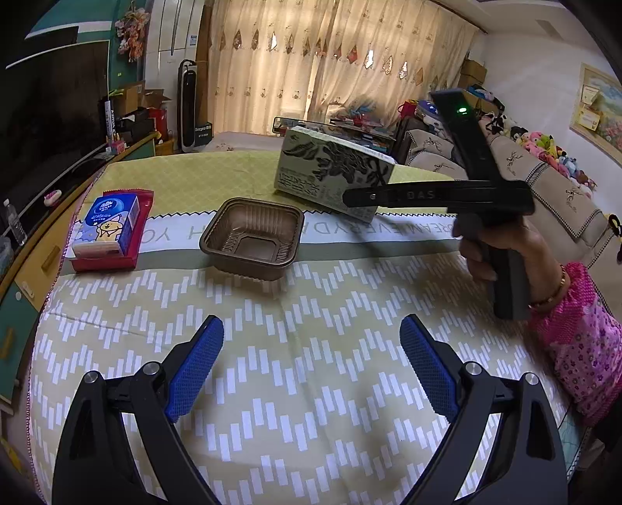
viewer distance to the spot at pixel (492, 182)	125 mm
the spot at pixel (290, 456) range from camera	94 mm
Euclidean the spot at pixel (429, 115)–the spot at pixel (492, 182)	2327 mm
more distant: the spot at pixel (429, 115) or the spot at pixel (462, 347)	the spot at pixel (429, 115)
